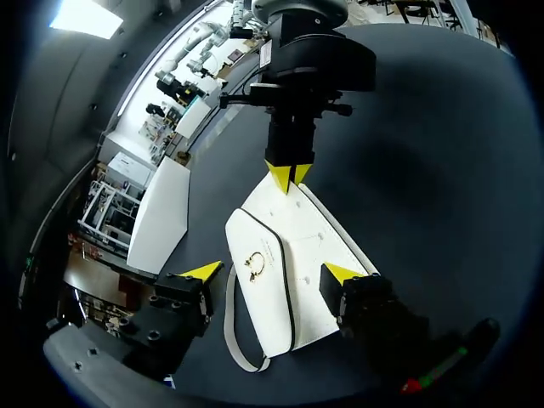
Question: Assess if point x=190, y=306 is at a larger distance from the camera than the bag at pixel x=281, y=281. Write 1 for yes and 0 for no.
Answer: 0

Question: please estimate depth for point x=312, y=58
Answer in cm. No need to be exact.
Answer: ~8 centimetres.

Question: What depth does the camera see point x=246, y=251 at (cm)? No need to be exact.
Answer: ~21 centimetres.

